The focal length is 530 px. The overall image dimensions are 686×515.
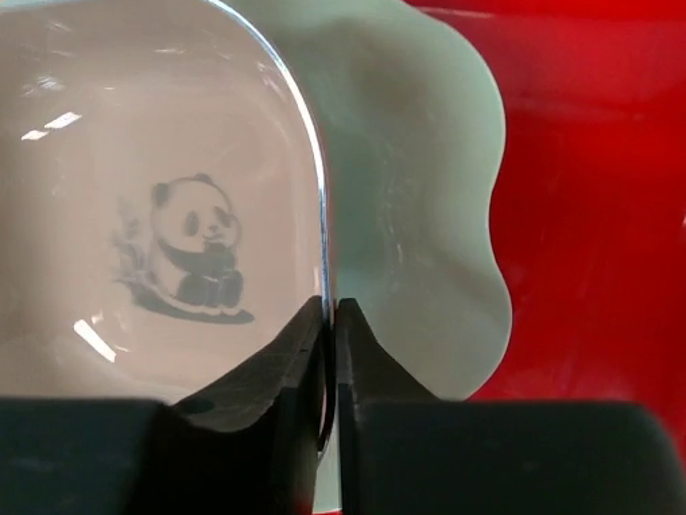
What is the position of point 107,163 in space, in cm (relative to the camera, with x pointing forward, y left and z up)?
(17.7, 7.9, 3.1)

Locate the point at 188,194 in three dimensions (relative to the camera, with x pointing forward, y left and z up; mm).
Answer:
(173, 51, 21)

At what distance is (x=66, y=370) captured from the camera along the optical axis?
0.625 feet

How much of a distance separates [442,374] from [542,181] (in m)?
0.087

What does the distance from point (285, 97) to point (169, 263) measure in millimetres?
69

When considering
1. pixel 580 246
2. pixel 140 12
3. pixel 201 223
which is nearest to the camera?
pixel 140 12

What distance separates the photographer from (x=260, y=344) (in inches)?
6.97

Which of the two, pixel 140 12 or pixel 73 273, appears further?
pixel 73 273

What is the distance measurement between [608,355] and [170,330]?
6.55 inches

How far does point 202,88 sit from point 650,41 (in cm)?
15.5

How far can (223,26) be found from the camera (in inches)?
5.79

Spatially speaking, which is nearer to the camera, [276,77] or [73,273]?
[276,77]

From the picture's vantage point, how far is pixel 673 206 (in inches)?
7.43

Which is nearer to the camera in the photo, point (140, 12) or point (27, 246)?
point (140, 12)

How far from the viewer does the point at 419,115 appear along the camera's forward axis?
154 millimetres

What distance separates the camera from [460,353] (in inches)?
6.60

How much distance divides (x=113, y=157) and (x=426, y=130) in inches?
4.07

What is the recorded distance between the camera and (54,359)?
191mm

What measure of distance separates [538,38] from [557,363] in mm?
127

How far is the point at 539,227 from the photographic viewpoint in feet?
0.676

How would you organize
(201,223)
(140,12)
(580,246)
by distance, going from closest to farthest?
(140,12)
(201,223)
(580,246)

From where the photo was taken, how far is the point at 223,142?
6.57 inches

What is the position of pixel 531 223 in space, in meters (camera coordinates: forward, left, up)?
(0.207, -0.074, 0.014)
